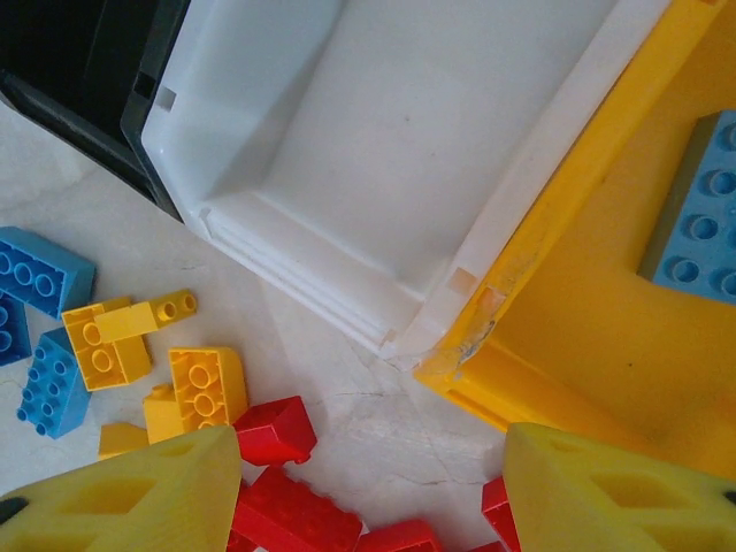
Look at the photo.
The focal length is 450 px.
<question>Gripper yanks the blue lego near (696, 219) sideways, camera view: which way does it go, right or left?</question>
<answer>left</answer>
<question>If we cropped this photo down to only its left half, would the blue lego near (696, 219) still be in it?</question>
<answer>no</answer>
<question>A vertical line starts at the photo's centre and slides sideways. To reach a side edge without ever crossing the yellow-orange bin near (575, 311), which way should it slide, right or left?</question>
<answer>left</answer>
